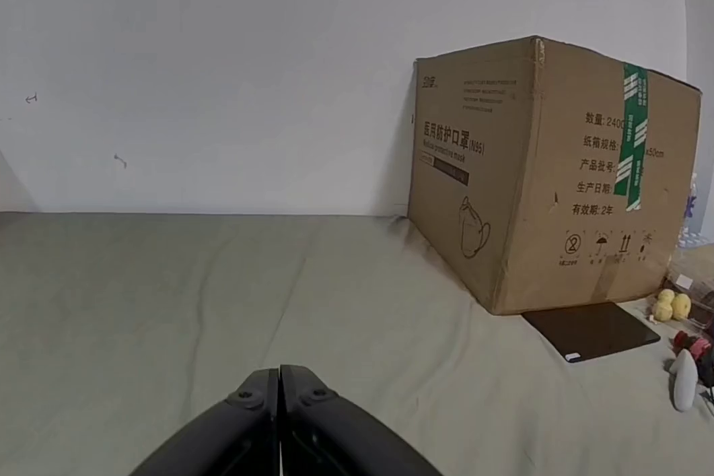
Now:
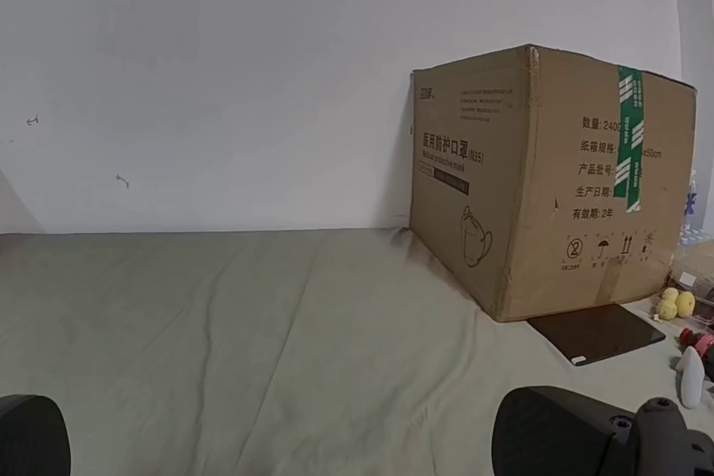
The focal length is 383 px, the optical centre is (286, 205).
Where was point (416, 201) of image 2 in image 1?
[415, 190]
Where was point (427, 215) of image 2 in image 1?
[426, 205]
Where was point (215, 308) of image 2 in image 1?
[209, 290]
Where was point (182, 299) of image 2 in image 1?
[176, 281]
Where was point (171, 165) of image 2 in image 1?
[170, 146]
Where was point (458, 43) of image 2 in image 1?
[463, 33]
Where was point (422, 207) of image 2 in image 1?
[421, 196]
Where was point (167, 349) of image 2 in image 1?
[159, 331]
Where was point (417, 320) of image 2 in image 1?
[411, 309]
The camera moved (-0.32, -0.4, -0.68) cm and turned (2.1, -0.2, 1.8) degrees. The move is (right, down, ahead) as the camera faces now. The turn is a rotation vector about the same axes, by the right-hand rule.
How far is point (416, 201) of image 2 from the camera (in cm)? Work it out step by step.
Same point in image 1: (415, 190)
Lens distortion: small
Corrected for the turn = (415, 190) rotated by (-2.1, 0.2, -1.8) degrees = (416, 200)
Disparity in y = 200 - 201 = -1 px, too small to triangulate
Depth ~ 112.2 cm
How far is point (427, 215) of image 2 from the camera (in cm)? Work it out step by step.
Same point in image 1: (426, 205)
Lens distortion: small
Corrected for the turn = (426, 205) rotated by (-2.1, 0.2, -1.8) degrees = (428, 215)
Disparity in x = 428 - 427 = 1 px, too small to triangulate
Depth ~ 102.3 cm
